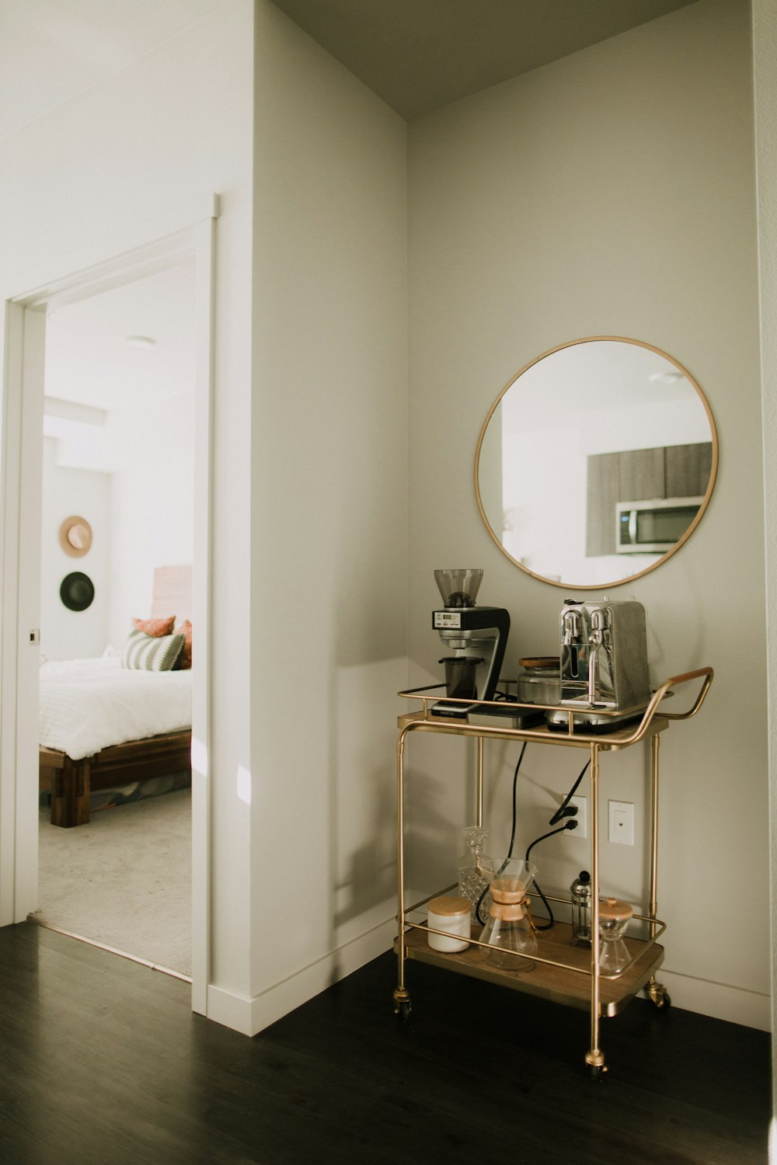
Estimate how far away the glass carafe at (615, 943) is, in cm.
188.5
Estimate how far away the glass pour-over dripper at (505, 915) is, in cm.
192.8
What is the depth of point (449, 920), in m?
2.027
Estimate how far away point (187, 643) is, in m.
5.238
